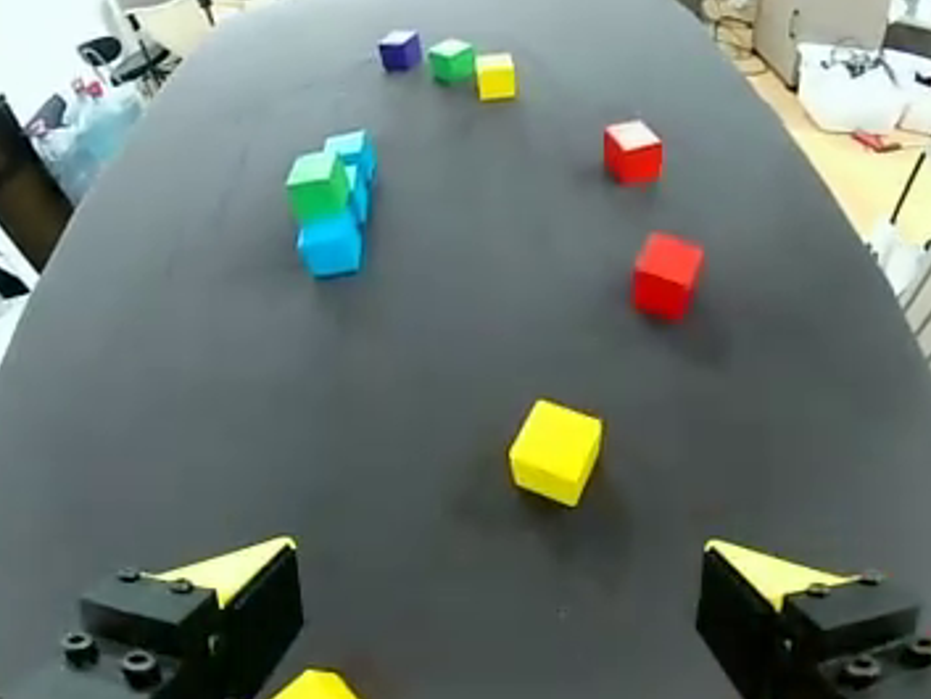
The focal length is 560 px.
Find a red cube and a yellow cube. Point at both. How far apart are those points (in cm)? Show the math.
Red cube: pixel (668, 267), depth ≈ 27.7 cm
Yellow cube: pixel (557, 447), depth ≈ 22.8 cm
Offset across the image ≈ 10.4 cm
Depth offset = 27.7 - 22.8 = 4.9 cm
Distance = sqrt(offset across the image^2 + depth offset^2) = sqrt(10.4^2 + 4.9^2) = 11.5 cm
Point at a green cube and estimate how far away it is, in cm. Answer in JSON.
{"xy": [317, 188], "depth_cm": 30.7}
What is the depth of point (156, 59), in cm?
179.1
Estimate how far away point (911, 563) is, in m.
0.198
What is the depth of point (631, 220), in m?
0.342
